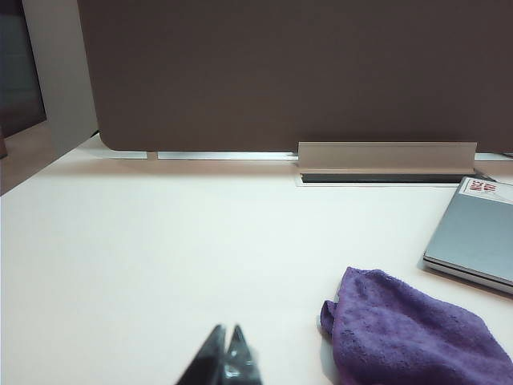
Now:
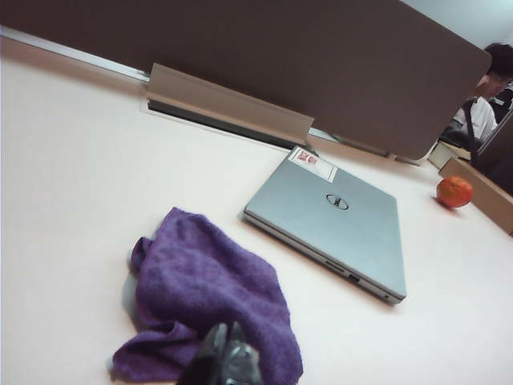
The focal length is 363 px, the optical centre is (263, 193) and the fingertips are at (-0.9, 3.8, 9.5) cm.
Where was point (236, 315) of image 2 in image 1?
[447, 373]
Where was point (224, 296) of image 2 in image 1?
[427, 353]
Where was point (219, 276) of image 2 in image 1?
[415, 332]
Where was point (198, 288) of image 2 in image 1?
[396, 347]
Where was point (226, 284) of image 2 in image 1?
[426, 340]
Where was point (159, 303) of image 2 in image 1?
[359, 367]
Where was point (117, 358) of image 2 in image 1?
out of view
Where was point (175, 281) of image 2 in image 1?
[370, 342]
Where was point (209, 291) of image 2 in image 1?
[409, 349]
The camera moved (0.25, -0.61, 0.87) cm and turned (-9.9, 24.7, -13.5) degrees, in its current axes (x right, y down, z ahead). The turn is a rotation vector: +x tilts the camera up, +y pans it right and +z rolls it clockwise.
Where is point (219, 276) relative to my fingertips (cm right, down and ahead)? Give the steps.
In image 1: (415, 332)
Lens distortion: small
Without the rotation = (415, 332) rotated by (9.9, -24.7, 13.5) degrees = (223, 268)
Disparity in y = 268 - 276 = -8 px, too small to triangulate
Depth ~ 33.0 cm
Right of the camera = (x - centre x) * depth / focal length = (219 - 263) * 33.0 / 363 = -4.0 cm
Down from the camera = (y - centre y) * depth / focal length = (276 - 193) * 33.0 / 363 = 7.5 cm
Offset = (right, down, depth) - fingertips = (-4.0, 7.5, 33.0) - (-0.9, 3.8, 9.5) = (-3.1, 3.7, 23.5) cm
Would the fingertips close on that exact spot? no
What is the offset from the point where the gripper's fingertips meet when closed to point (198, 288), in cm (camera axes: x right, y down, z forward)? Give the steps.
In image 1: (396, 347)
Lens distortion: small
Without the rotation = (396, 347) rotated by (9.9, -24.7, 13.5) degrees = (204, 279)
Disparity in y = 279 - 288 = -9 px, too small to triangulate
Depth ~ 29.0 cm
Right of the camera = (x - centre x) * depth / focal length = (198 - 263) * 29.0 / 363 = -5.2 cm
Down from the camera = (y - centre y) * depth / focal length = (288 - 193) * 29.0 / 363 = 7.6 cm
Offset = (right, down, depth) - fingertips = (-5.2, 7.6, 29.0) - (-0.9, 3.8, 9.5) = (-4.3, 3.8, 19.5) cm
Would the fingertips close on that exact spot? no
